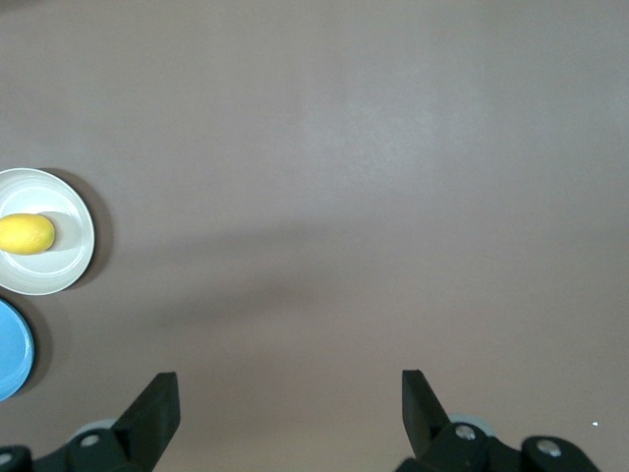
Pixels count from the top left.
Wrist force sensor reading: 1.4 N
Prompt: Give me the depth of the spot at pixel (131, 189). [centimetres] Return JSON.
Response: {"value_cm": 59.1}

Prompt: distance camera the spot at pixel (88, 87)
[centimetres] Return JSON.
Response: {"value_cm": 57.3}

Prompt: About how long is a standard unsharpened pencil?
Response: About 19 cm

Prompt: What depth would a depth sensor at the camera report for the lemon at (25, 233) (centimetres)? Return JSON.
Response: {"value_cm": 53.7}

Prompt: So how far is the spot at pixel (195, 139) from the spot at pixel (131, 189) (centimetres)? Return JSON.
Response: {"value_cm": 12.9}

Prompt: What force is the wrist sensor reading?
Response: The wrist force sensor reads 1.4 N.

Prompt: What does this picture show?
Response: A mostly empty grey-brown surface is seen from above, with a yellow lemon on a pale plate and part of a round blue object at the left, and black gripper fingers at the bottom.

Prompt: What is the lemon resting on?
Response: The lemon is on a pale round plate.

